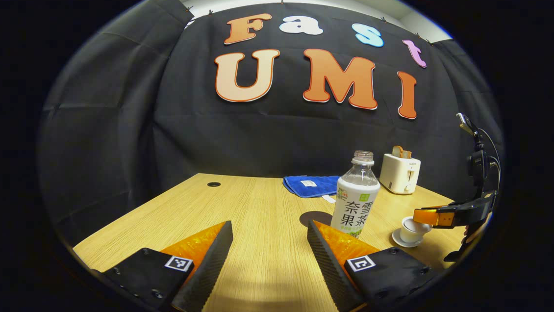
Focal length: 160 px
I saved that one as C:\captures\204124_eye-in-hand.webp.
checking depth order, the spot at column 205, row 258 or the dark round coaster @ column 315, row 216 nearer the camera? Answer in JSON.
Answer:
{"value": "spot at column 205, row 258"}
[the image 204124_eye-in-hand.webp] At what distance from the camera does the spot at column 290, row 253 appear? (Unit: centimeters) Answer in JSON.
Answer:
{"value_cm": 23.1}
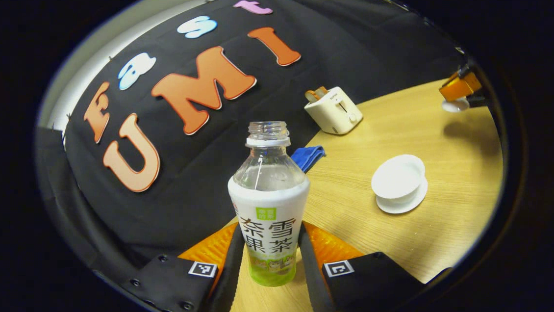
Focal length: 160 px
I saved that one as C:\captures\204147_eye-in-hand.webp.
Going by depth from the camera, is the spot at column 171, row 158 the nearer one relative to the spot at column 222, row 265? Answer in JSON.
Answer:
{"value": false}
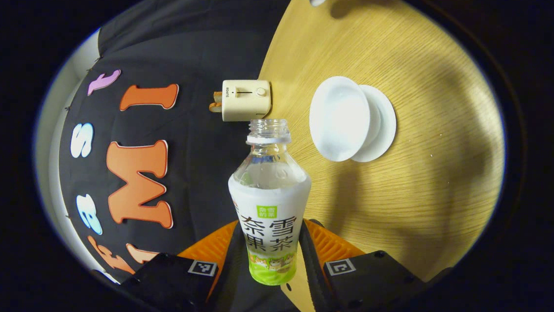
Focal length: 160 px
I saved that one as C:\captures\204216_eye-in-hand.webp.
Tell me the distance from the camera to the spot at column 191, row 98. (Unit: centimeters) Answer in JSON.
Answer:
{"value_cm": 64.3}
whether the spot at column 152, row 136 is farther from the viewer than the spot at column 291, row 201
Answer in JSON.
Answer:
{"value": true}
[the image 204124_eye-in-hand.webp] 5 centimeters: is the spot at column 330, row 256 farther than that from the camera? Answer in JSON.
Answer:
{"value": true}
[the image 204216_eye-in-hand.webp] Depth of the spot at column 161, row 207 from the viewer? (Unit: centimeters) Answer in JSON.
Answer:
{"value_cm": 44.9}
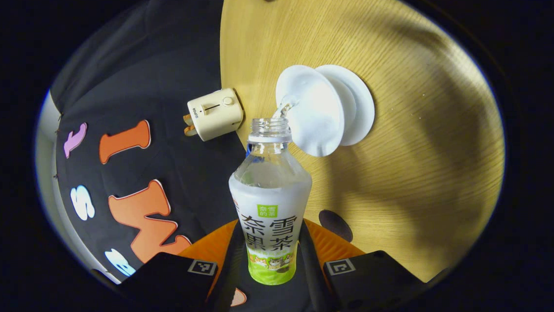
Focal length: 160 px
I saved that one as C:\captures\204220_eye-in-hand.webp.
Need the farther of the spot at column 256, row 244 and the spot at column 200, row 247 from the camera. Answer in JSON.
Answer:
{"value": "spot at column 256, row 244"}
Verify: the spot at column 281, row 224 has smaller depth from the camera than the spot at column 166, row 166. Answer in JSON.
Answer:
{"value": true}
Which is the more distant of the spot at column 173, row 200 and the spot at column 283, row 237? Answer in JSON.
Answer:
{"value": "spot at column 173, row 200"}
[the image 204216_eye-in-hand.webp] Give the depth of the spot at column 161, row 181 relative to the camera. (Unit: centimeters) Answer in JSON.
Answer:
{"value_cm": 48.3}
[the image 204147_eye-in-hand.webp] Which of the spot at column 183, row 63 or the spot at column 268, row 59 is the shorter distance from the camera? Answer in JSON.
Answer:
{"value": "spot at column 183, row 63"}
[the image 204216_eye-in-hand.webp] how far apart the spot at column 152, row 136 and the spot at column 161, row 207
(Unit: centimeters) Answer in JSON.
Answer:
{"value_cm": 34.5}
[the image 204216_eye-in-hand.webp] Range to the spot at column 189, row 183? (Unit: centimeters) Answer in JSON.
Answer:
{"value_cm": 53.0}
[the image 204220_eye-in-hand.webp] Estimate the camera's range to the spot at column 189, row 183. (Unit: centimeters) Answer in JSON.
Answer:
{"value_cm": 54.0}
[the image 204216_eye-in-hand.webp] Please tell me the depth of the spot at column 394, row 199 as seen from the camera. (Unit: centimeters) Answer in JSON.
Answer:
{"value_cm": 12.4}
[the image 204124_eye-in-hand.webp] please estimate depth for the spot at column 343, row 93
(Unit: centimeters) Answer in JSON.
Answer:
{"value_cm": 63.3}
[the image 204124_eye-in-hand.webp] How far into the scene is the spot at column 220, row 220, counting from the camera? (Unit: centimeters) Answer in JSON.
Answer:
{"value_cm": 33.9}
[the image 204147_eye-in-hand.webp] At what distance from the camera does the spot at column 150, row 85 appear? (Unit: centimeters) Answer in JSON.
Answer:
{"value_cm": 45.6}
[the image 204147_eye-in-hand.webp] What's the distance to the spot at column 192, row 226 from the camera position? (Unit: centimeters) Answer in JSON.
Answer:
{"value_cm": 55.3}
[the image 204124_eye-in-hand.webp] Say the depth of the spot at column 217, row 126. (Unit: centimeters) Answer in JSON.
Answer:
{"value_cm": 67.4}
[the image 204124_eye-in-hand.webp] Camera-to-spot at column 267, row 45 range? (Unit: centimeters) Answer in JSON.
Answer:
{"value_cm": 59.3}
